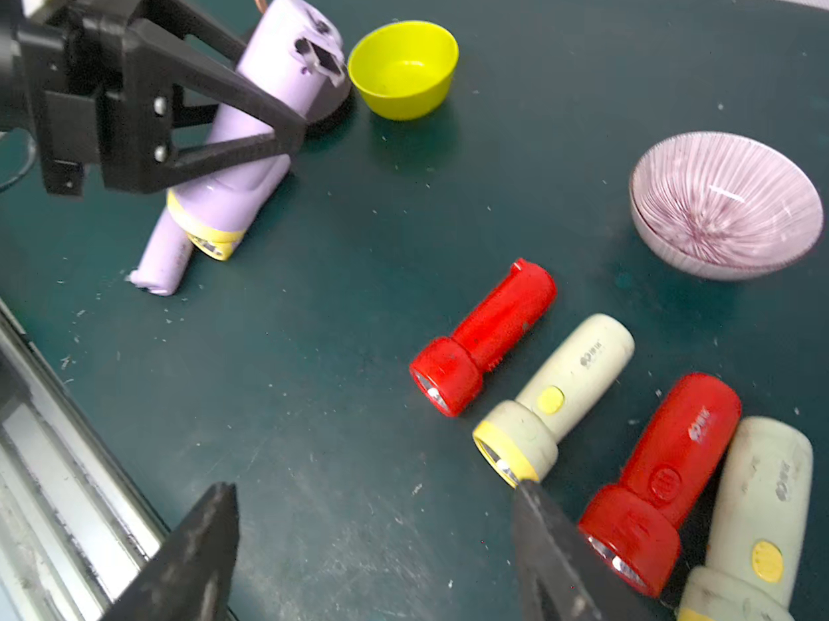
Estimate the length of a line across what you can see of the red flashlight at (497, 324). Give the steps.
Physical size ≈ 12.2 cm
Edges: (427, 396), (548, 274)
Size in pixels = sqrt((548 - 427)^2 + (396 - 274)^2) = 172 px
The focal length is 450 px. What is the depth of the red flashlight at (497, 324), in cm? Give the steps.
Distance from the camera = focal length * physical size / size in pixels = 450 * 12.2 / 172 = 31.9 cm
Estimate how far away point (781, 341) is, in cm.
31.1
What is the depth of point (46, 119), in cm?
17.9
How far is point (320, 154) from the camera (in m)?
0.476
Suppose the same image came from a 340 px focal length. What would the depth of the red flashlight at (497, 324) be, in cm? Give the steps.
Distance from the camera = focal length * physical size / size in pixels = 340 * 12.2 / 172 = 24.1 cm
